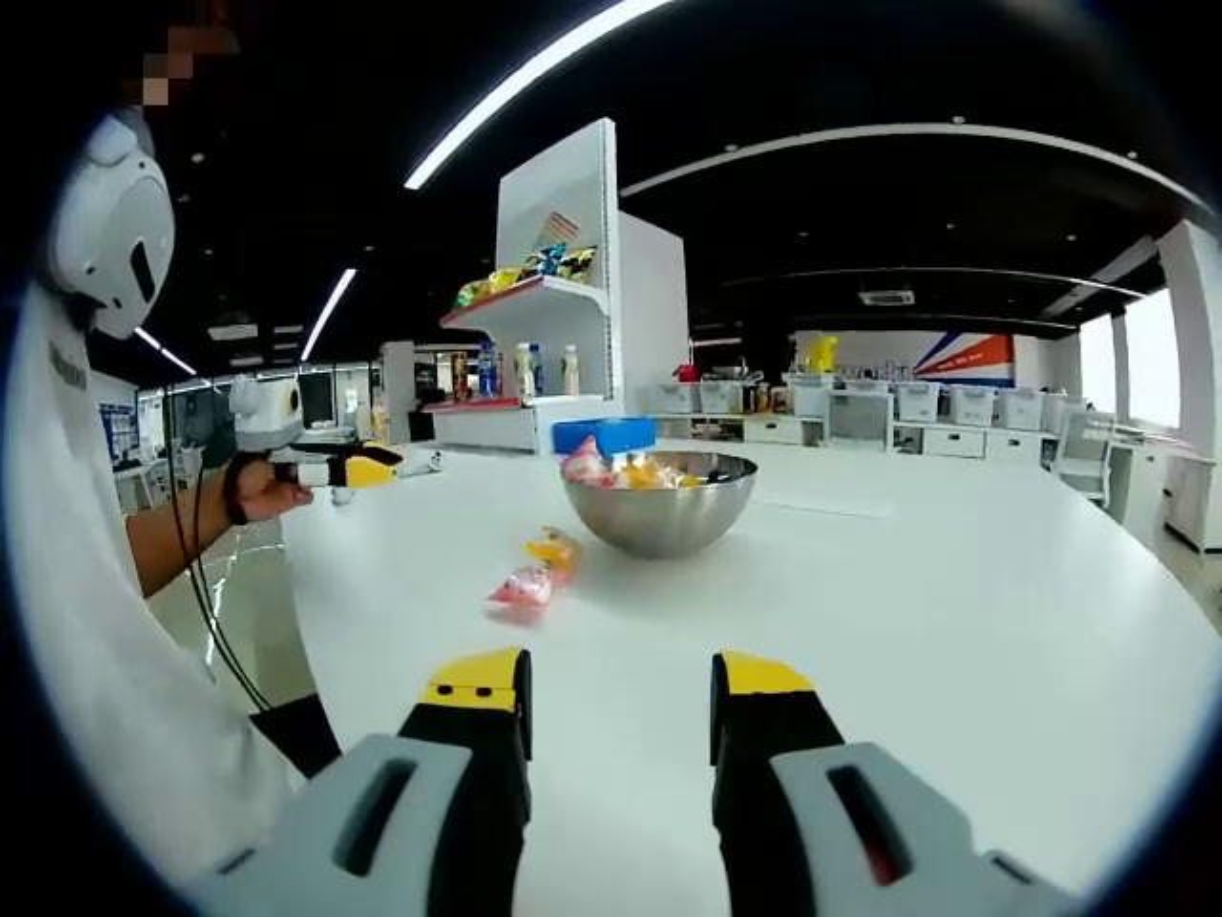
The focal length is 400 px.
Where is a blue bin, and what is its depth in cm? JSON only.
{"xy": [617, 434], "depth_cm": 111.6}
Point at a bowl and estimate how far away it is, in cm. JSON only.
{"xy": [646, 524], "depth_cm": 33.4}
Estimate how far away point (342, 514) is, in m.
0.562
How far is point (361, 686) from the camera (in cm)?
18.3
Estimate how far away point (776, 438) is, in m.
2.452
